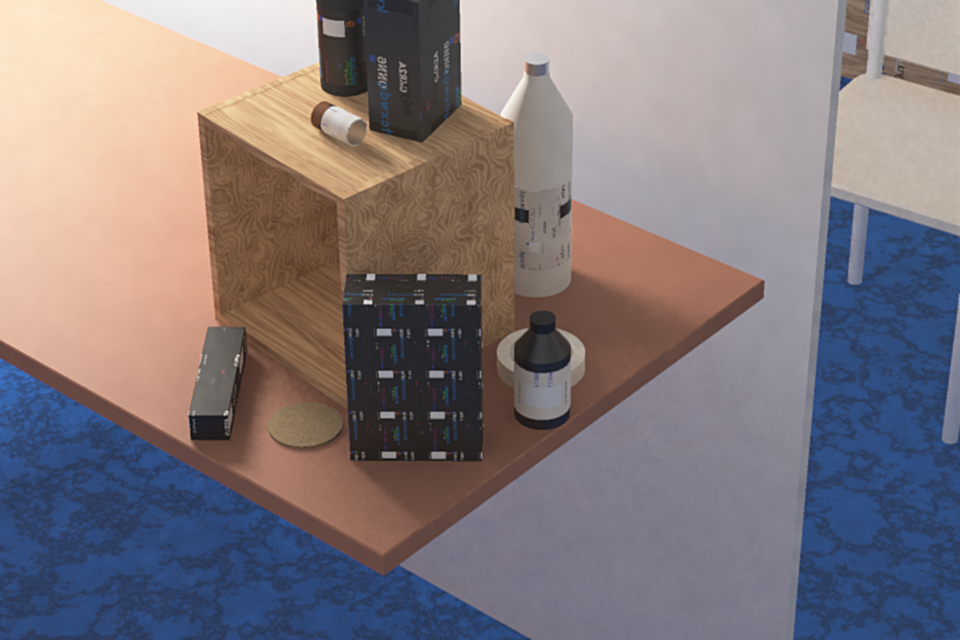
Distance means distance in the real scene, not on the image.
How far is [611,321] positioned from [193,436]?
0.544 metres

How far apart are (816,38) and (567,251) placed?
401 mm

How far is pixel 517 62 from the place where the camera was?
10.609ft

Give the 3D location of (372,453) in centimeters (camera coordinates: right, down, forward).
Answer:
(-12.1, 15.1, 264.4)

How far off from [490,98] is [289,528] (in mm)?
1056

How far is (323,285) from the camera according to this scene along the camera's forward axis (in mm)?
2932

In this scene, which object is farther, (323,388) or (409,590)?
(409,590)

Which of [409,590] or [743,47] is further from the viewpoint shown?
[409,590]

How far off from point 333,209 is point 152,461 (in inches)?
54.57

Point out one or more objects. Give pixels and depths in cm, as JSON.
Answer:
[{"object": "battery", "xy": [339, 123], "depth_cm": 264.9}]

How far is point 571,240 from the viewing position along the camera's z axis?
9.604 feet

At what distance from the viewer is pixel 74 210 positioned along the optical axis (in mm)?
3113

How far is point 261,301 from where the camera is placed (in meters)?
2.903

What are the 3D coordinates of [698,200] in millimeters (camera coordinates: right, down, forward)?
(291, -159, 3119)

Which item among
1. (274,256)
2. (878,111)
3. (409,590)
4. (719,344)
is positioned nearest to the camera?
(274,256)

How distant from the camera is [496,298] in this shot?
2.814 metres

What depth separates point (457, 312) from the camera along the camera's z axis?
253.5 centimetres

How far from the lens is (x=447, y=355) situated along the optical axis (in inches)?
101.06
